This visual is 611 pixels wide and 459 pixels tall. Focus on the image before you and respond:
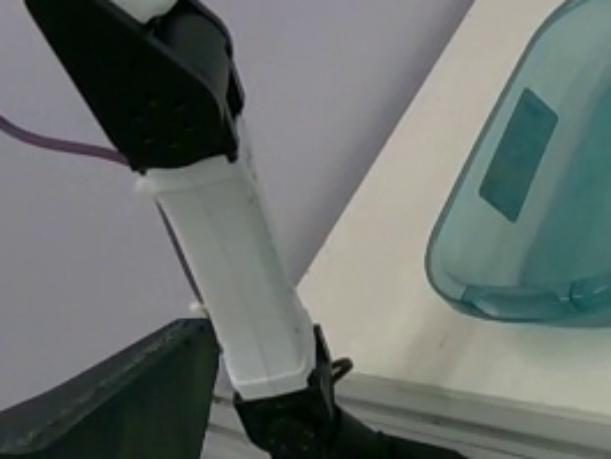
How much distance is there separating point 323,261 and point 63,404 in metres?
0.925

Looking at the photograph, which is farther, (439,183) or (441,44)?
(441,44)

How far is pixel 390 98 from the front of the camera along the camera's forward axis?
1.157 meters

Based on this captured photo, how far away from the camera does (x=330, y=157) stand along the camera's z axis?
1107 millimetres

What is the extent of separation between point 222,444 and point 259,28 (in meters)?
0.458

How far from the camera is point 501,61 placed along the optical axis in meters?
1.040

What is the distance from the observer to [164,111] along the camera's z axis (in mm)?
503

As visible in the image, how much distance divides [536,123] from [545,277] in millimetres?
156

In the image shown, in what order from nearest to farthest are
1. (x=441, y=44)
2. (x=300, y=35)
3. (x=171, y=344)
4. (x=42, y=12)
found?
(x=171, y=344)
(x=42, y=12)
(x=300, y=35)
(x=441, y=44)

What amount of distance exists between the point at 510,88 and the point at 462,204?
133 millimetres

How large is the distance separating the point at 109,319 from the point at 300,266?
9.10 inches

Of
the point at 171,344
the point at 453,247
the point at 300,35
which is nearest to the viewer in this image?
the point at 171,344

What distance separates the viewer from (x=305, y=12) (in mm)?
1085

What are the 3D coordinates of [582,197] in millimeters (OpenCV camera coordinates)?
(242, -28, 767)

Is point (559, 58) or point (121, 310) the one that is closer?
point (559, 58)

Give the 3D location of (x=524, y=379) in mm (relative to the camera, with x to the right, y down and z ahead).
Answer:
(169, 117, 686)

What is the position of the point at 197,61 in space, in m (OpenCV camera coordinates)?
(-0.056, -0.090, 0.498)

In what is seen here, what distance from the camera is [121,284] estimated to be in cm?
97.1

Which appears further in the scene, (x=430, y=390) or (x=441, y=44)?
(x=441, y=44)

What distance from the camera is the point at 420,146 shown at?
1043 mm

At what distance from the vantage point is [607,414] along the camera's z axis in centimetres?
60.4

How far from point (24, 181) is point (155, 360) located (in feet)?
2.722

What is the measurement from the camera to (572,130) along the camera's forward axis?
2.682ft
